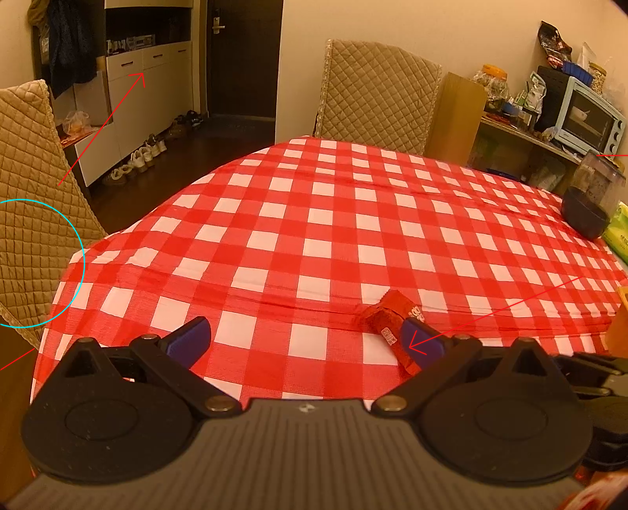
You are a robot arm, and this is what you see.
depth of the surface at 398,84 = 35.3 in
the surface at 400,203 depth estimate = 14.4 in
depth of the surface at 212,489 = 1.4 in
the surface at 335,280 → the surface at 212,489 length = 9.0 in
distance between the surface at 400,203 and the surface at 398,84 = 30.8 in
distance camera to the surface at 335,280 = 10.2 in
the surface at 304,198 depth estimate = 14.0 in
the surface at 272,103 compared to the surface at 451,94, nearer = The surface at 451,94
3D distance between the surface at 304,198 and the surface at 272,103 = 105.8 in
